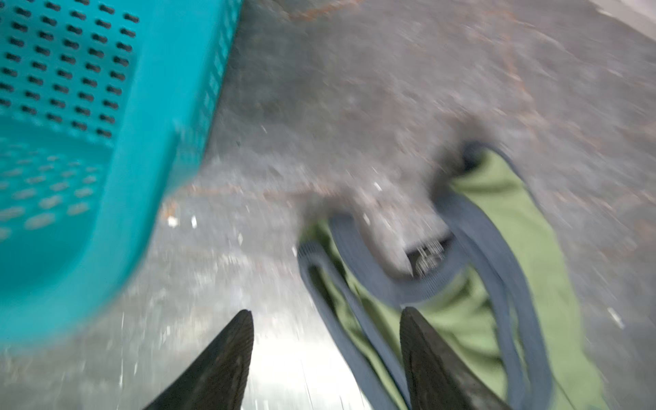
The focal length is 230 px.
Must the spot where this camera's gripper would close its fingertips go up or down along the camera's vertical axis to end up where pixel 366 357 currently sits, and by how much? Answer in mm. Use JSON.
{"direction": "down", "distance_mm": 62}

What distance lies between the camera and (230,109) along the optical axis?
16.2cm

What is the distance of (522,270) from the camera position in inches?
6.66

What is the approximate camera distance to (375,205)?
17.4 cm

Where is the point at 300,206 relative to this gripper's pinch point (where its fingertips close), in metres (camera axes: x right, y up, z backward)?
(-0.019, 0.045, -0.075)

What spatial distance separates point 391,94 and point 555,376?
24.8cm

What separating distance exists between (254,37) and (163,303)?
0.616 ft

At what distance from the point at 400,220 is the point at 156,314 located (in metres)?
0.188

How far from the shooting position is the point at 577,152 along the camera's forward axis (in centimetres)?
18.9

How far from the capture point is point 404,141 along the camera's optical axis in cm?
17.5

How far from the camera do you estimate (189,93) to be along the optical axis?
0.067 m

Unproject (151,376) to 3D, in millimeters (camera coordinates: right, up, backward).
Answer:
(-126, -119, -164)

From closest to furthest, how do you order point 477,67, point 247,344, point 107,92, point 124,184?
point 124,184
point 247,344
point 107,92
point 477,67

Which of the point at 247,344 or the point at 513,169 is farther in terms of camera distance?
the point at 513,169

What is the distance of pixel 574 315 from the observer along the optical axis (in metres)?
0.186

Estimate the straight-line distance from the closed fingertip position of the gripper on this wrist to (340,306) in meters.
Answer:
0.083

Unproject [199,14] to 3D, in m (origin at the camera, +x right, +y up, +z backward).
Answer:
(-0.038, 0.051, -0.068)

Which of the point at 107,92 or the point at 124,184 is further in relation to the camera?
the point at 107,92

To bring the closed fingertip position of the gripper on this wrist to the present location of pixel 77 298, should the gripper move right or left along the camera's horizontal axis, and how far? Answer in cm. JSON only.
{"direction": "left", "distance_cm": 6.6}

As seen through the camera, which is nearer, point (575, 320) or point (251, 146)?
point (251, 146)

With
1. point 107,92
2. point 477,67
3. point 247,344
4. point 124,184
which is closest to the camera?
point 124,184

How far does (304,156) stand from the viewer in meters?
0.168

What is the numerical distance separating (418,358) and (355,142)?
0.131 meters

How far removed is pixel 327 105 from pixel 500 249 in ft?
0.517

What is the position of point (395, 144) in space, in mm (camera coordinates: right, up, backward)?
(52, 38, -174)

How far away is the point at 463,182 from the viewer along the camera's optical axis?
0.544 ft

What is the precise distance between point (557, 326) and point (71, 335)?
0.361 meters
